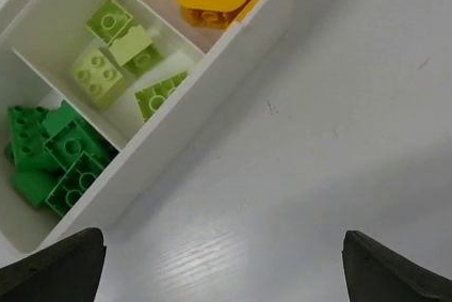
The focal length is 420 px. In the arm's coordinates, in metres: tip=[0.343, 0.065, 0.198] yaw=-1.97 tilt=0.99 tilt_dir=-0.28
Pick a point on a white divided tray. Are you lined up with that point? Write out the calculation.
White divided tray: pixel (16, 61)
Where the gripper would land, going straight down: (274, 236)
Offset right in the picture ~ -0.187 m
Offset up in the picture ~ 0.130 m
Picture right, in the arm's axes = (cos(yaw), sin(yaw)) = (cos(-1.97), sin(-1.97)) = (-0.389, -0.921)
Picture up, in the arm's axes = (-sin(yaw), cos(yaw)) = (0.921, -0.389)
Move = offset right * picture right + offset up * picture up = -0.187 * (-0.389, -0.921) + 0.130 * (0.921, -0.389) = (0.192, 0.122) m
Goal = tip + move = (0.343, 0.065) + (0.192, 0.122) = (0.535, 0.187) m
Distance to move = sqrt(0.192**2 + 0.122**2) = 0.227 m
Lined up (within 0.02 m)? 0.227 >= 0.02, so no
